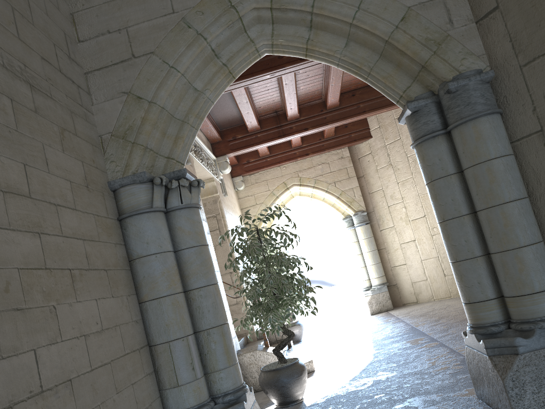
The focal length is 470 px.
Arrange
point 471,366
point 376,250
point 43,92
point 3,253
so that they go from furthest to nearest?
point 376,250 > point 471,366 > point 43,92 > point 3,253

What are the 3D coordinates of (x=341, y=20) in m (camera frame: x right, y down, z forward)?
(0.39, -1.15, 2.63)

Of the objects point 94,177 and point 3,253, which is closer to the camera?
point 3,253

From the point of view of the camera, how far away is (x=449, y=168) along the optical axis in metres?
2.57

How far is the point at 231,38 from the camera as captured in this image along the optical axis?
2725mm

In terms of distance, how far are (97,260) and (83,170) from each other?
0.46m

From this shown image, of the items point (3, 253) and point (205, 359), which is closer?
point (3, 253)

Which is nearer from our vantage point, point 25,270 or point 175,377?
point 25,270

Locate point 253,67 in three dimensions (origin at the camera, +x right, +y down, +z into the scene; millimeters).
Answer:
(-189, -1547, 4586)

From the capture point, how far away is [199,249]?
106 inches

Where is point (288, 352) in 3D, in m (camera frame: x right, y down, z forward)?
(0.20, 1.52, 5.67)

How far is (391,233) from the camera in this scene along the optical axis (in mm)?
8148

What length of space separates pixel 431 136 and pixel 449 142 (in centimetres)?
11

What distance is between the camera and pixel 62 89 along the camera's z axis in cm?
232

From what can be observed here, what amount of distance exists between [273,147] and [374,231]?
2.34 meters

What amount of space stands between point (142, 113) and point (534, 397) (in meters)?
2.48

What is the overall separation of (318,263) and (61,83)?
26.7 feet

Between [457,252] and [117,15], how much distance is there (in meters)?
2.32

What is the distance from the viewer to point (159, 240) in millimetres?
2544

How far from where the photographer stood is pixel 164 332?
96.6 inches

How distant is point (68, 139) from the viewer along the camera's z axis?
2230 mm

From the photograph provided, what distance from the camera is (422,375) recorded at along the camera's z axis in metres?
3.60

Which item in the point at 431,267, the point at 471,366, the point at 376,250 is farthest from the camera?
the point at 376,250
